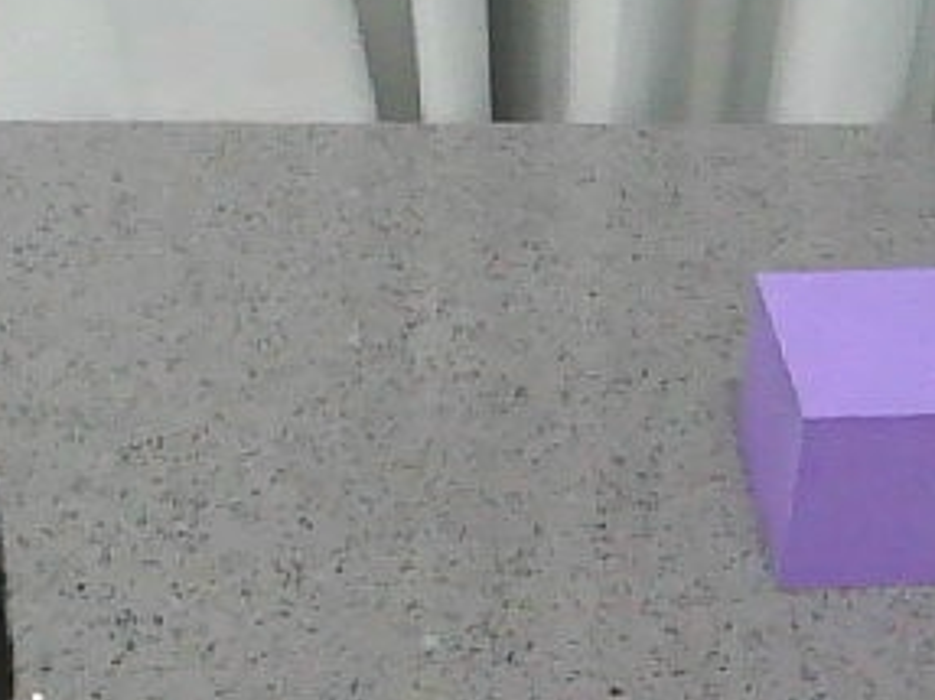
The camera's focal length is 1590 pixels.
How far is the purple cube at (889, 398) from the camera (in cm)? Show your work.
True size ≈ 8.2 cm
Endpoints: (886, 273), (895, 582)
Apparent size = √((895 - 886)² + (582 - 273)²) = 309 px
Depth = focal length × true size / apparent size = 1590 × 8.2 / 309 = 42.2 cm
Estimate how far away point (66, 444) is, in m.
0.460
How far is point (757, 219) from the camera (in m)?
0.572
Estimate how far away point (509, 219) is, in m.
0.565
